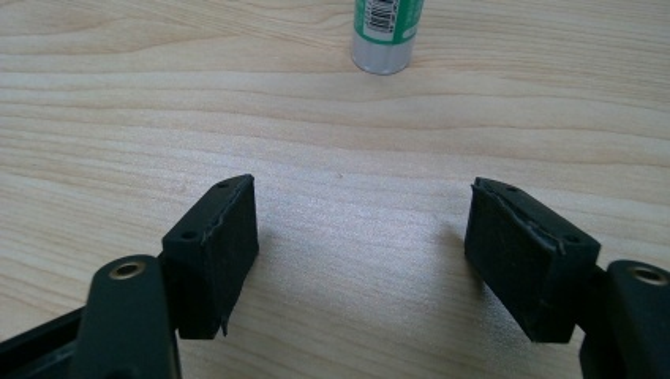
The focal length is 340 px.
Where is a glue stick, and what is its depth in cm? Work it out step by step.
Pixel: (384, 18)
Edges: (354, 37), (414, 37)
Span in pixels = 414 - 354 = 60 px
Real span ≈ 2.2 cm
Distance = focal length * real span / span in pixels = 340 * 2.2 / 60 = 12.5 cm
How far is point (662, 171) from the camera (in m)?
0.119
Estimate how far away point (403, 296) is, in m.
0.099
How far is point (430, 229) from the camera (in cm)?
10.8
